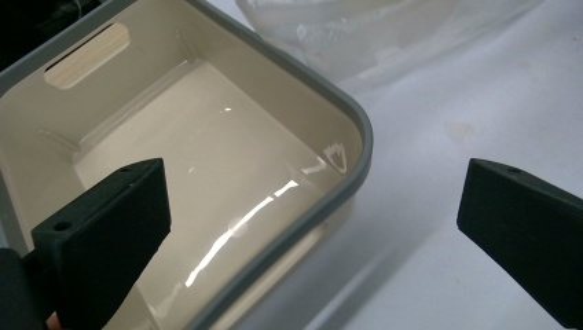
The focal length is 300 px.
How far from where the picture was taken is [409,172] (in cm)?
22.9

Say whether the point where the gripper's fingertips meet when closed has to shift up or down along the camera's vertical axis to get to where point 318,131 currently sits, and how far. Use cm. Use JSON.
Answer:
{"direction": "up", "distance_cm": 2.7}

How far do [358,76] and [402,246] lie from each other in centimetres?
15.7

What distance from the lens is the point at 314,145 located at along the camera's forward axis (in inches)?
9.70

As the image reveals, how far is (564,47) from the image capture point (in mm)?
247

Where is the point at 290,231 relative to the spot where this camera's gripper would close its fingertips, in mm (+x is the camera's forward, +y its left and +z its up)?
(23, 10, -28)

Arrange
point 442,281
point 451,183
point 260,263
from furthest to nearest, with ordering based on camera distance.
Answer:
point 451,183, point 442,281, point 260,263

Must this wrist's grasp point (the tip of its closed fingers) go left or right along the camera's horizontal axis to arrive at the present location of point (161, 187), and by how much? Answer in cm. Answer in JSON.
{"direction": "left", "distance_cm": 4.7}

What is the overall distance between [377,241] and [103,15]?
29.7 centimetres

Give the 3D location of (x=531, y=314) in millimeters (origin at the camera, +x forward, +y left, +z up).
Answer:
(177, -143, -89)

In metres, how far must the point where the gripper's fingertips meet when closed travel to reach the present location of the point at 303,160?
0.138

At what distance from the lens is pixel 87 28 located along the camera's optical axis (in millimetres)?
258

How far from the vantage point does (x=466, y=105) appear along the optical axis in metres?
0.242

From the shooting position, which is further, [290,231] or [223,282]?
[223,282]

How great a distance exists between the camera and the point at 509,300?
181 mm

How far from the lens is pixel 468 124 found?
0.235 meters

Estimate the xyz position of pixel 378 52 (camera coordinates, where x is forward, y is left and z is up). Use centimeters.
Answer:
(28.3, -8.3, 10.7)

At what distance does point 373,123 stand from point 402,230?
9.2 cm

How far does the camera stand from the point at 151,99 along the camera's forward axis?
0.314 metres

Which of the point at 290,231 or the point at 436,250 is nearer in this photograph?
the point at 290,231

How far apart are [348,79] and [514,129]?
139 mm

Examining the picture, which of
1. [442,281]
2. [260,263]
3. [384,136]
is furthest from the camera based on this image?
[384,136]

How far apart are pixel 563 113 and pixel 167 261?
32.6 centimetres

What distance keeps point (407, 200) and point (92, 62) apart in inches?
11.90

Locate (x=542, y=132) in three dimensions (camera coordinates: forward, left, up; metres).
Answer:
(0.221, -0.187, 0.024)

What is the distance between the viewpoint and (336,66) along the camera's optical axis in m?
0.287

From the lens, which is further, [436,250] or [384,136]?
[384,136]
